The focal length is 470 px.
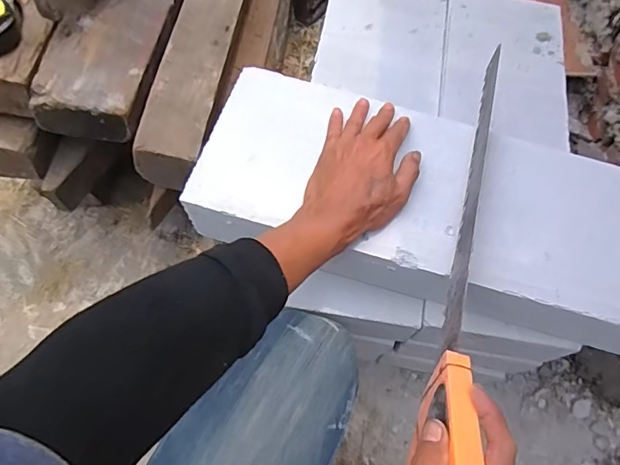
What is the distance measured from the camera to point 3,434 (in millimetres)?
207

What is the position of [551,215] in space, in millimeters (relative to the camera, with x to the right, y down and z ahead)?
(264, -19, 487)

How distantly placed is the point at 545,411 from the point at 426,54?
2.006ft

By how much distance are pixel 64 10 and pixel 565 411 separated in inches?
35.99

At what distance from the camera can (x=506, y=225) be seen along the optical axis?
0.487m

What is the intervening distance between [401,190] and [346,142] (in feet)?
0.253

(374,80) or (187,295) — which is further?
(374,80)

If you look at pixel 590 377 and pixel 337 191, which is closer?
pixel 337 191

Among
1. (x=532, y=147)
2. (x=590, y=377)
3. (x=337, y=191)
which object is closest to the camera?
(x=337, y=191)

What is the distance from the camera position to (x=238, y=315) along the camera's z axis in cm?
32.6

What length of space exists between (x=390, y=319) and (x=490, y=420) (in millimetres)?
234

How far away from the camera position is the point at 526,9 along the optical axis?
70.4 centimetres

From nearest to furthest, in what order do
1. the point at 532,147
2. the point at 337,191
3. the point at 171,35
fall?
1. the point at 337,191
2. the point at 532,147
3. the point at 171,35

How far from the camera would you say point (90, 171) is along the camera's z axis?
71.8 cm

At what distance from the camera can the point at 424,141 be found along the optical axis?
525mm

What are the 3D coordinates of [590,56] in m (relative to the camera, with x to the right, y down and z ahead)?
(0.620, -0.388, 0.965)

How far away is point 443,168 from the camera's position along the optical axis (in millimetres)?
513

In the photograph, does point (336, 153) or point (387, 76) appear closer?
point (336, 153)

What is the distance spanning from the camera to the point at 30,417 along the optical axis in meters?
0.249

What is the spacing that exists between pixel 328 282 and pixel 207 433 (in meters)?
0.200

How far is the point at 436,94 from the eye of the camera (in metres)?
0.667

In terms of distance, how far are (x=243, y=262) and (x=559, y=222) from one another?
0.346 m

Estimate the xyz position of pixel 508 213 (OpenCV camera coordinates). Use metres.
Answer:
(0.216, -0.020, 0.492)
